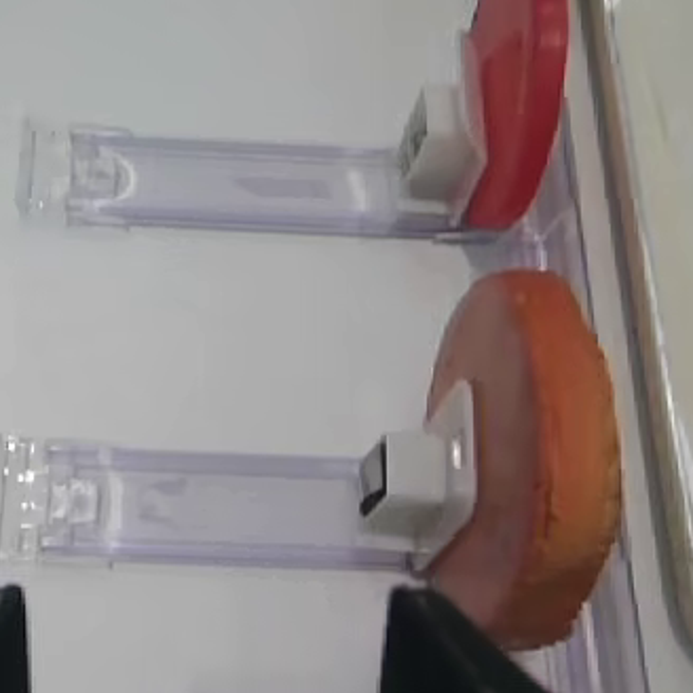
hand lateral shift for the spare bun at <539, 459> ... Right: 3 inches
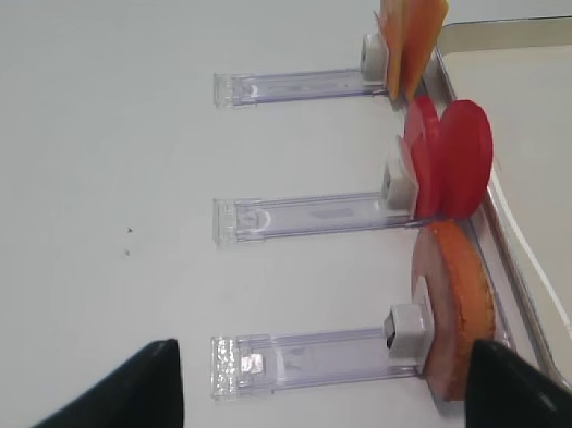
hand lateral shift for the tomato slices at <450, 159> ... Right: 3 inches
